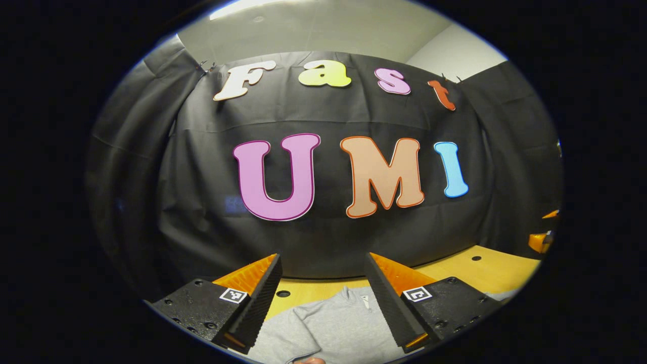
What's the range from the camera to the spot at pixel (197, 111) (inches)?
19.6 inches.
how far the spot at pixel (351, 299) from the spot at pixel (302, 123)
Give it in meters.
0.704 meters.
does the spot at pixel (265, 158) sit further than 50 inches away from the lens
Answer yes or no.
No.
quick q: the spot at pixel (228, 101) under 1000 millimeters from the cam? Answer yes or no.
Yes.
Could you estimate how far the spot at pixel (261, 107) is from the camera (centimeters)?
55.7 centimeters.
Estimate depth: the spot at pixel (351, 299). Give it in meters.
0.376 meters.
